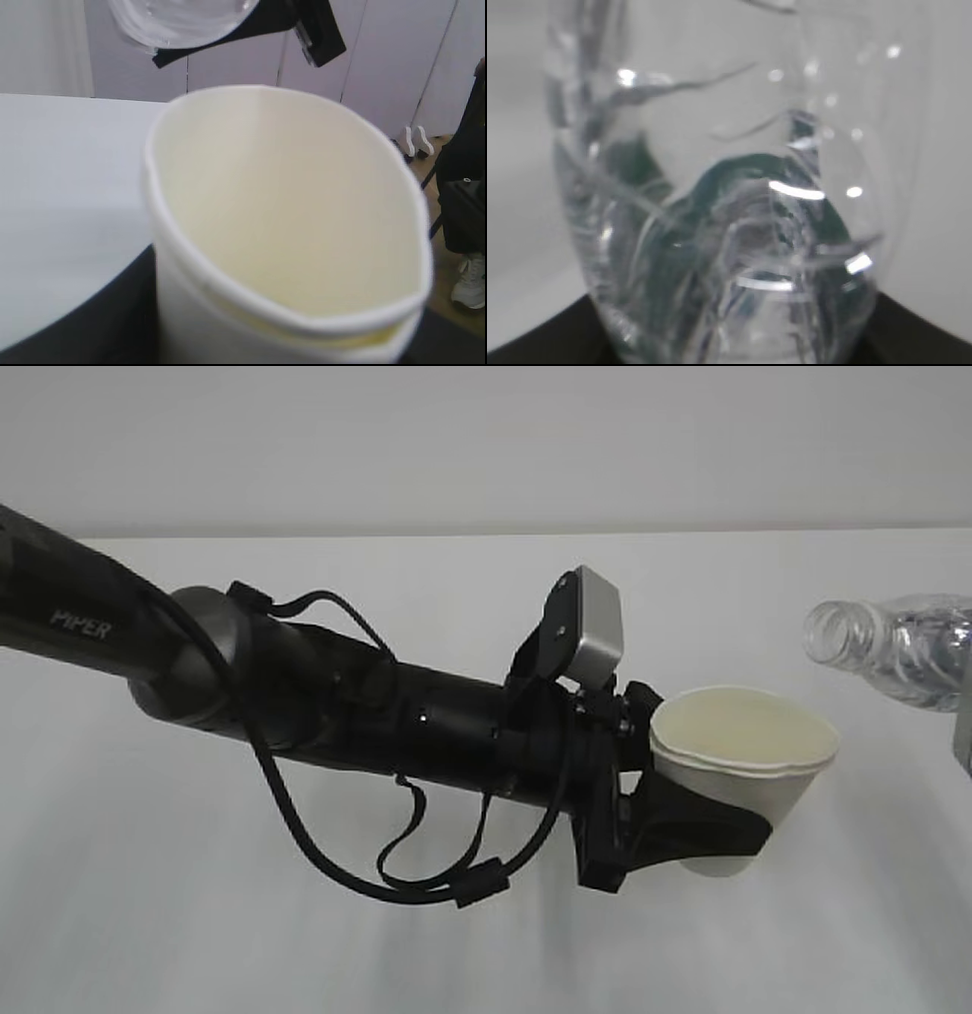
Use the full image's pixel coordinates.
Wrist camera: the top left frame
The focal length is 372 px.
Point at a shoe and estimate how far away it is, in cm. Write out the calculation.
Location: (471, 281)
Edge pixels: (468, 256), (468, 308)
Span in pixels = 308 - 256 = 52 px
Actual span ~ 16.9 cm
Depth = focal length * actual span / span in pixels = 372 * 16.9 / 52 = 120.9 cm
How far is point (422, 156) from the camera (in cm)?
189.9
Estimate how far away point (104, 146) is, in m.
0.406
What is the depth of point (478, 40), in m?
1.735
